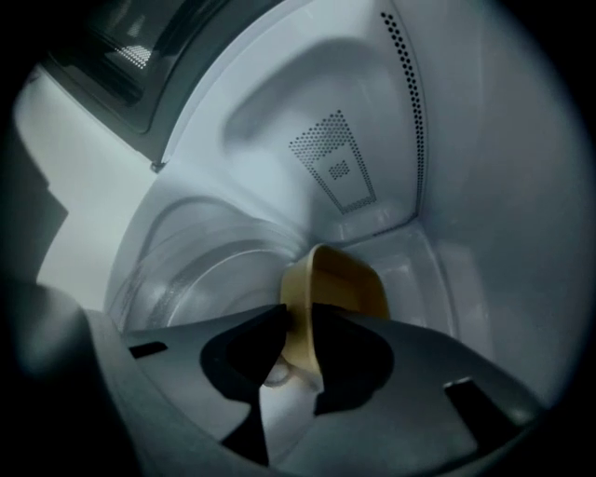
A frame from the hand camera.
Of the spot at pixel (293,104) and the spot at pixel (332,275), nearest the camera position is the spot at pixel (293,104).
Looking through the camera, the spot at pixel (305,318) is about 9.4 centimeters away.
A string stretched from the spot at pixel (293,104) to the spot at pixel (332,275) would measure 17.2 centimeters.
